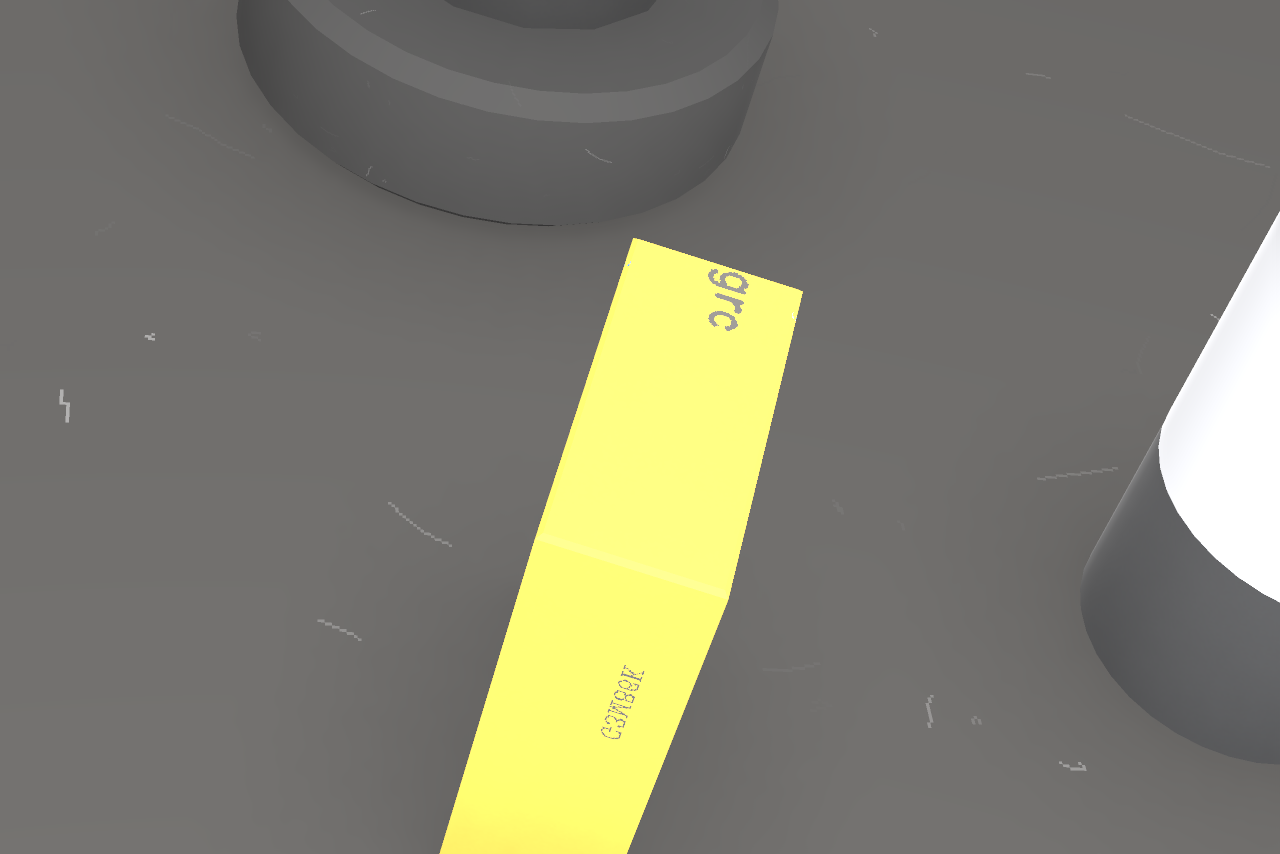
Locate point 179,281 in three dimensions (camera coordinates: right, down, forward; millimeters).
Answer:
(-87, -27, 468)

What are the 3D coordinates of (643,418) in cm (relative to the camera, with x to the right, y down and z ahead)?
(0.1, -0.1, 35.0)

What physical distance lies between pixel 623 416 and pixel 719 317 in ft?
0.091

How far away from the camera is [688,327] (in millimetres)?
365

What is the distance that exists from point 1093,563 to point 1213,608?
0.038m

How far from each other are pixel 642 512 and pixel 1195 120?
286mm

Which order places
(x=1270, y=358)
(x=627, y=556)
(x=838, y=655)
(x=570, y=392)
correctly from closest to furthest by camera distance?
(x=627, y=556), (x=1270, y=358), (x=838, y=655), (x=570, y=392)

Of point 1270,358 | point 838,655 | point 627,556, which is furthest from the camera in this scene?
point 838,655

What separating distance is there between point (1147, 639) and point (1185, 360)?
0.096 m

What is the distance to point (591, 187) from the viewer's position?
492 millimetres

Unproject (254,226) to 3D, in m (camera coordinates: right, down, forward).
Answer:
(-0.075, -0.039, 0.483)

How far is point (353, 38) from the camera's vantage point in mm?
476

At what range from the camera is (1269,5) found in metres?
0.621

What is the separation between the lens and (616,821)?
370mm

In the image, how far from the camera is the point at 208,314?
0.463 metres

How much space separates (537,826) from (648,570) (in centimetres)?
6.2

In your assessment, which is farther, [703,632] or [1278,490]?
[1278,490]

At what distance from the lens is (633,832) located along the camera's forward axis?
37.1cm

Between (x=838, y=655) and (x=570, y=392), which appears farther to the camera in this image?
(x=570, y=392)

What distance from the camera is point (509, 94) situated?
0.474 meters

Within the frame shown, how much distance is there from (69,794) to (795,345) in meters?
0.178

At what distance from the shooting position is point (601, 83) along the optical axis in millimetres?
481
